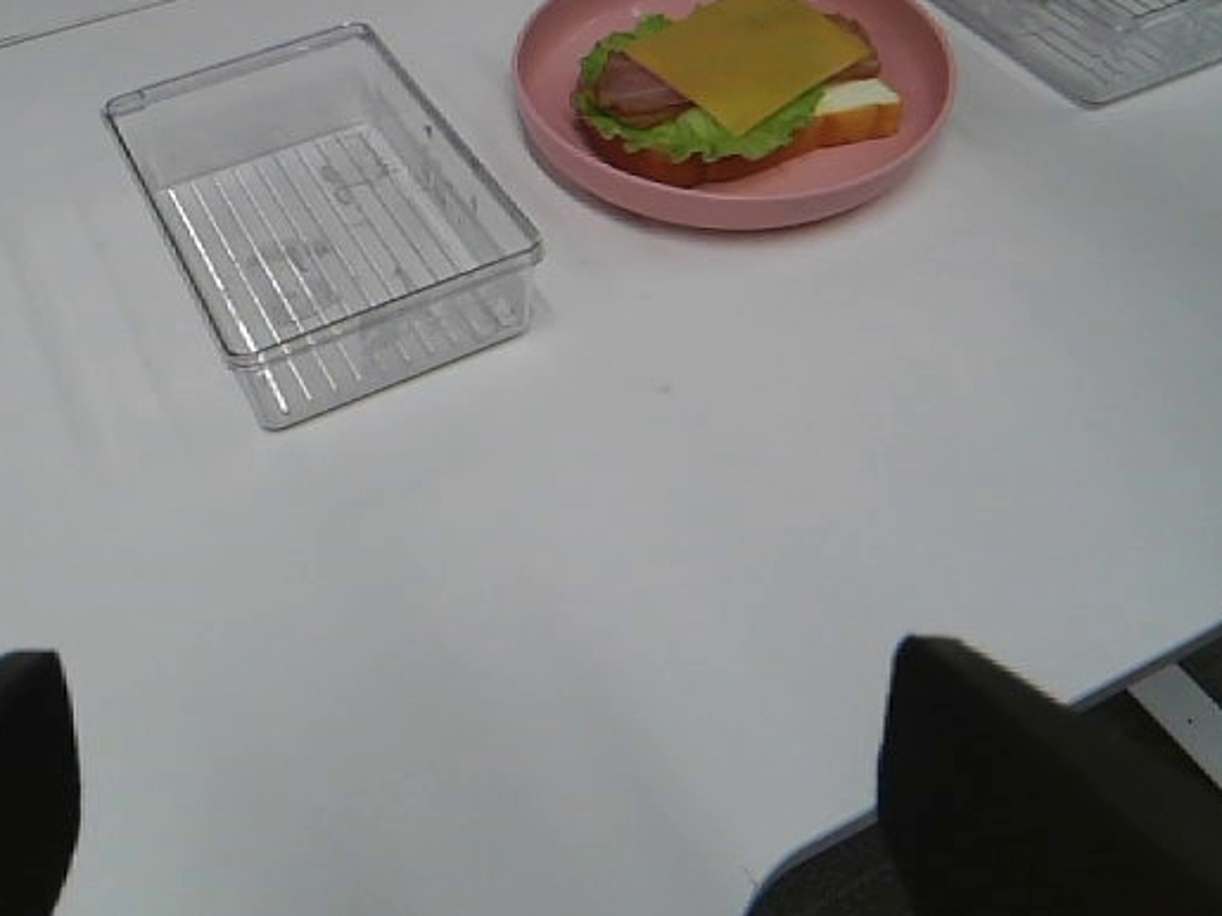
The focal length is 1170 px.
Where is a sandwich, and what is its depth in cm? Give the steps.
Pixel: (724, 91)
Endpoints: (582, 127), (872, 45)
Size in the image = √((872 − 582)² + (127 − 45)²) = 301 px
Actual size ≈ 14.4 cm
Depth = focal length × actual size / size in the image = 1170 × 14.4 / 301 = 56.0 cm
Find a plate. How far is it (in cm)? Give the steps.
Pixel: (824, 183)
Endpoints: (516, 87), (952, 87)
Size in the image = 952 − 516 = 436 px
Actual size ≈ 20.3 cm
Depth = focal length × actual size / size in the image = 1170 × 20.3 / 436 = 54.5 cm
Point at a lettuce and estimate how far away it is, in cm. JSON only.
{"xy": [694, 136], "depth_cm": 53.3}
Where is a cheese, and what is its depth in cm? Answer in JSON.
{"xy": [750, 48], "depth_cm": 55.9}
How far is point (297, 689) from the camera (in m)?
0.394
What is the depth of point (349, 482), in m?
0.450
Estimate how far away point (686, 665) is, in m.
0.392
